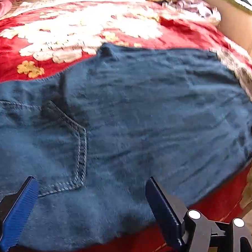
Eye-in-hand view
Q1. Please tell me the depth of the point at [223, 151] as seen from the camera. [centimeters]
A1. 17.4

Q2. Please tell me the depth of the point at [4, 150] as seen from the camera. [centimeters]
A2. 11.5

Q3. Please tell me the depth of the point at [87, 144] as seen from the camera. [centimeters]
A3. 14.9

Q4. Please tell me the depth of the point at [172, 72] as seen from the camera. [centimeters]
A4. 22.7

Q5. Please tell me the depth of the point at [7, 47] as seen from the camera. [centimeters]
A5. 24.6

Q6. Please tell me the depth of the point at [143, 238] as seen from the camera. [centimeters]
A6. 12.6

